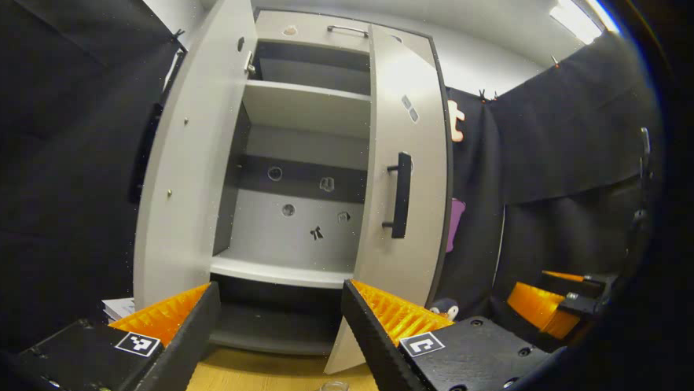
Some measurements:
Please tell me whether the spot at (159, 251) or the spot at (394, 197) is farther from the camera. the spot at (394, 197)
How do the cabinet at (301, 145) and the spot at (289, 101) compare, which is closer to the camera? the spot at (289, 101)
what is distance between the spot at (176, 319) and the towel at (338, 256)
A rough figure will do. I don't see the towel anywhere in the frame.
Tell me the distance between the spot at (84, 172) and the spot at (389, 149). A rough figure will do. 84 cm
